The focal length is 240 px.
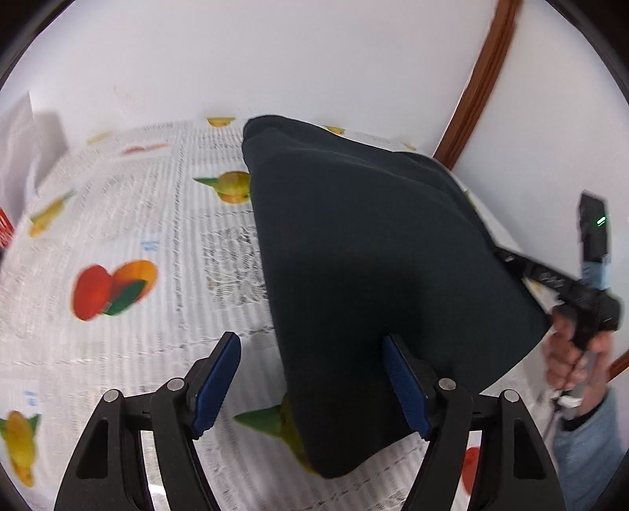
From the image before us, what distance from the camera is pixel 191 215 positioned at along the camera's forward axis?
0.191 metres

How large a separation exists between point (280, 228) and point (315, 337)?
0.060 m

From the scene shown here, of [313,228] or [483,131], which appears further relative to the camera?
[483,131]

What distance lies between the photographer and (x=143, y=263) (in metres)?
0.149

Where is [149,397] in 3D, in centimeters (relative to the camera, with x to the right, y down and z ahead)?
(-5.9, 4.5, 6.3)

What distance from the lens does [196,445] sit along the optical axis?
91 mm

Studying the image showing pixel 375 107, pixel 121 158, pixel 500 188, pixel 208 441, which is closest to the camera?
pixel 208 441

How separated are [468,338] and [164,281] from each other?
0.206m

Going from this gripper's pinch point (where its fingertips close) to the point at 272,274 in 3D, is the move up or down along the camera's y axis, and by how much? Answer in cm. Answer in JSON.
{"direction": "up", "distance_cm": 3.4}

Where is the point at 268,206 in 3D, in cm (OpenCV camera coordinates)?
(-2.6, -3.9, 13.7)

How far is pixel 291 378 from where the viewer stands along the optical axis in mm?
102

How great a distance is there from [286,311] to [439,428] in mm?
82

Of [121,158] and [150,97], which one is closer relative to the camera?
[121,158]

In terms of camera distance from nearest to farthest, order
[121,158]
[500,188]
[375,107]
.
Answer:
[121,158]
[375,107]
[500,188]

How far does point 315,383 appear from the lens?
0.100 m

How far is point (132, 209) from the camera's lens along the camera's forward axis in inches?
6.97

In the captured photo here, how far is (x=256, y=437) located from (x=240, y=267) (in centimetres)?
11.6

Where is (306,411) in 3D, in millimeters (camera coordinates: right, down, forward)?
(-3, 64, 97)

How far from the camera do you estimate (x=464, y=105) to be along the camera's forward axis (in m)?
0.463

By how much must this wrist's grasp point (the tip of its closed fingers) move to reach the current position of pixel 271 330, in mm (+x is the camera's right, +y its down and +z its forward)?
(-26, 2, 17)

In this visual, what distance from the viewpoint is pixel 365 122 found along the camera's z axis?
1.520ft

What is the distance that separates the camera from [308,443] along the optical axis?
0.302 feet

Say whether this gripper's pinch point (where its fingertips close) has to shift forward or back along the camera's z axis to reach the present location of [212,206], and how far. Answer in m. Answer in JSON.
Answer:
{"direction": "forward", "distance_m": 0.073}

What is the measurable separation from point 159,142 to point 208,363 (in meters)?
0.342

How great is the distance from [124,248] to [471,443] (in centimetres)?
31.7

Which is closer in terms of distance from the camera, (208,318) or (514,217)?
(208,318)

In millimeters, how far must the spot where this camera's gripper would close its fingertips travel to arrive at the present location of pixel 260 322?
38
